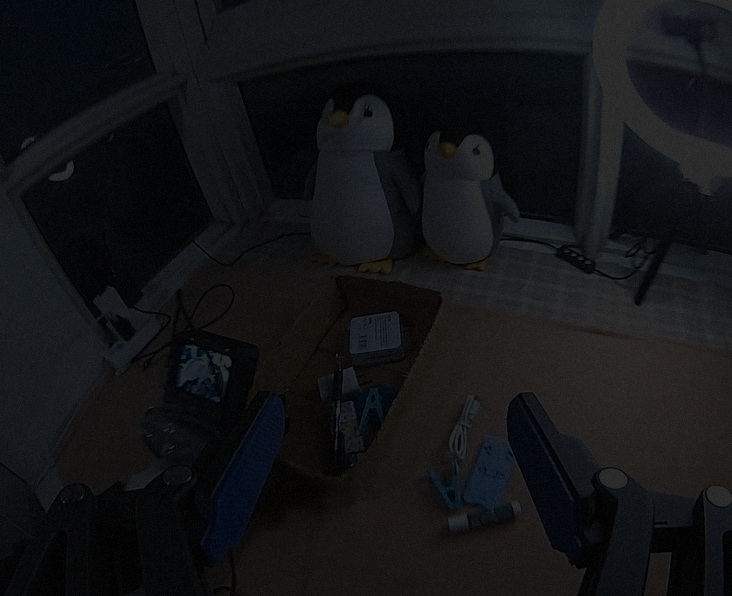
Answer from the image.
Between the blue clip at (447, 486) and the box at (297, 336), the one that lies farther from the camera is the box.
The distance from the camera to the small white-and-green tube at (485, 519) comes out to 31.8 cm.
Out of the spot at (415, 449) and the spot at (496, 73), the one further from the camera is the spot at (496, 73).
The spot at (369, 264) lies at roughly 65.1 cm from the camera.
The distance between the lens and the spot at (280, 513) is 37.8 cm.
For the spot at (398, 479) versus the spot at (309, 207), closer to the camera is the spot at (398, 479).
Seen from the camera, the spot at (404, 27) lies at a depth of 44.3 cm.
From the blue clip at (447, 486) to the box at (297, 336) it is 26.5 cm.
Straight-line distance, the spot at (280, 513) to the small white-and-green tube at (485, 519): 21.6 cm.
